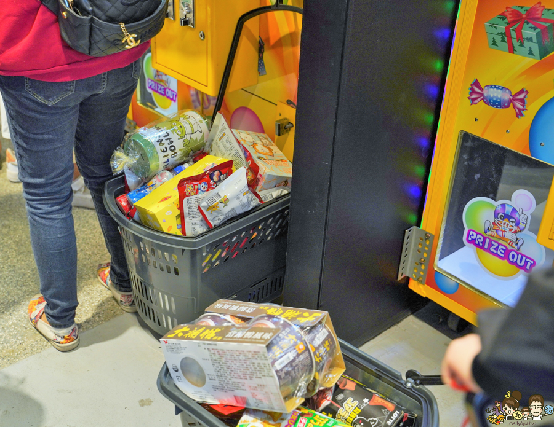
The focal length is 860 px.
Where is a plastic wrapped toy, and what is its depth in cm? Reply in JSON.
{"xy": [162, 144], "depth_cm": 235.7}
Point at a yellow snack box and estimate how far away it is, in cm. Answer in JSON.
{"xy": [168, 199], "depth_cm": 223.1}
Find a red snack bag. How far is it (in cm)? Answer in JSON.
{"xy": [196, 194], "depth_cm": 222.4}
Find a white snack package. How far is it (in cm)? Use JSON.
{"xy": [228, 199], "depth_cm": 221.3}
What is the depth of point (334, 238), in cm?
217.2
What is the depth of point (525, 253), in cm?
223.9
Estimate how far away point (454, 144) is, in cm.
225.0
